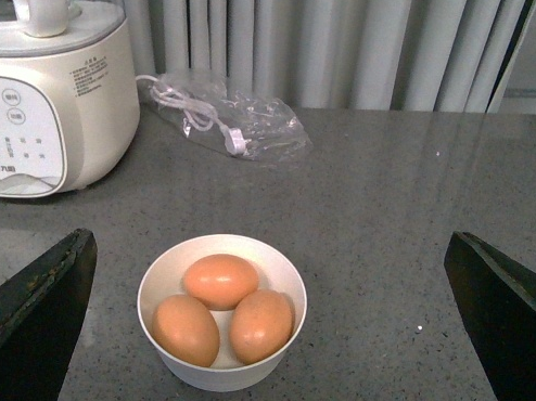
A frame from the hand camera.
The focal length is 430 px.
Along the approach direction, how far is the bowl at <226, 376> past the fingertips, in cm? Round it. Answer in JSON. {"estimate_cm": 8}
